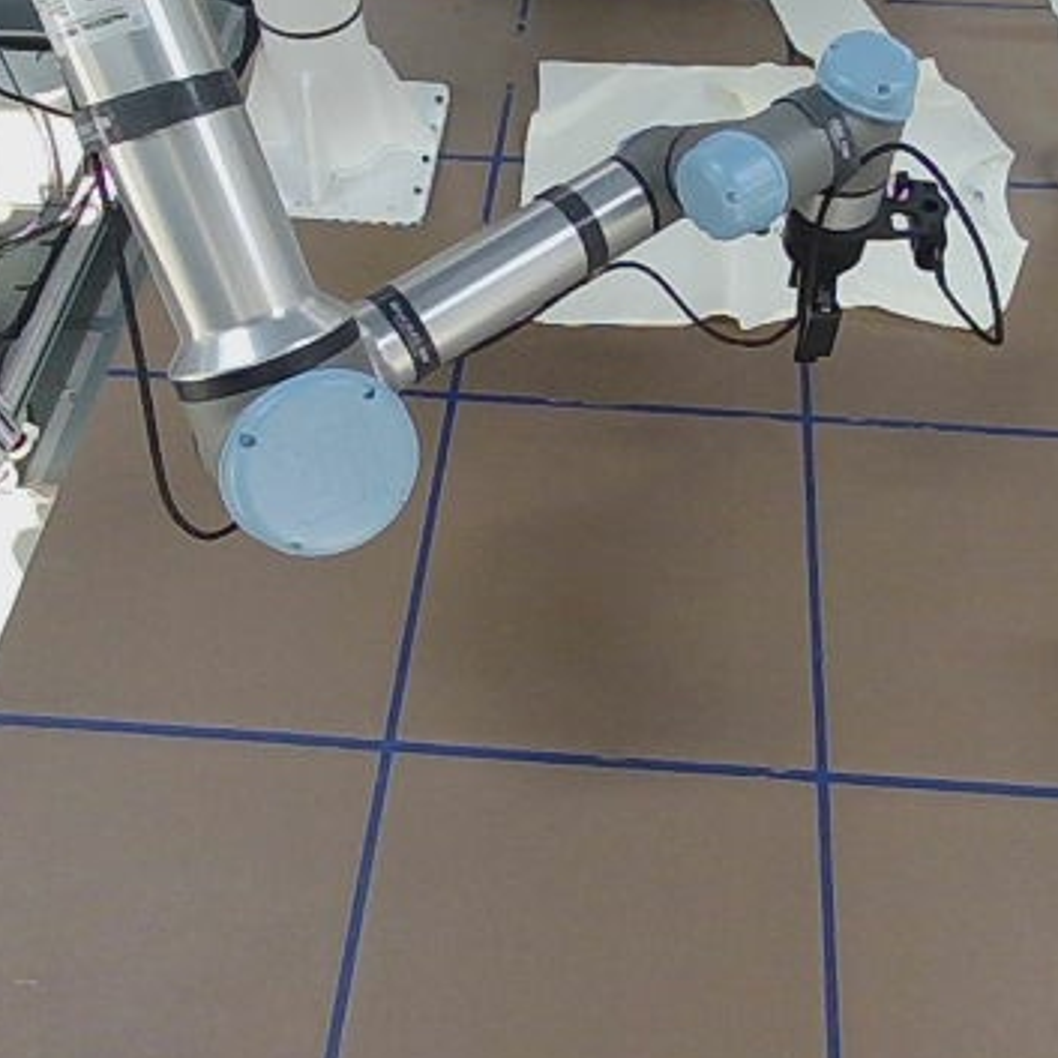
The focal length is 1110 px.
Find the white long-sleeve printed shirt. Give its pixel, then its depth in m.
(579, 121), 1.512 m
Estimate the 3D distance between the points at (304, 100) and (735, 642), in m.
0.83
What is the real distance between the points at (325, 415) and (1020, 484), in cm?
82.5
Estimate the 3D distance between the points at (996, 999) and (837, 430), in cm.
57.1
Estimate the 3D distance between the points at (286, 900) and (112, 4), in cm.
72.2
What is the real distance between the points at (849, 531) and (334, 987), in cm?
64.2
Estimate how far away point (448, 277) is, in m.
0.84
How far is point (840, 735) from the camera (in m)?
1.03
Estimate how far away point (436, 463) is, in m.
1.20
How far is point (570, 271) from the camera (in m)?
0.88
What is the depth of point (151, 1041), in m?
0.88
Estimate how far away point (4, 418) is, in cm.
212.1
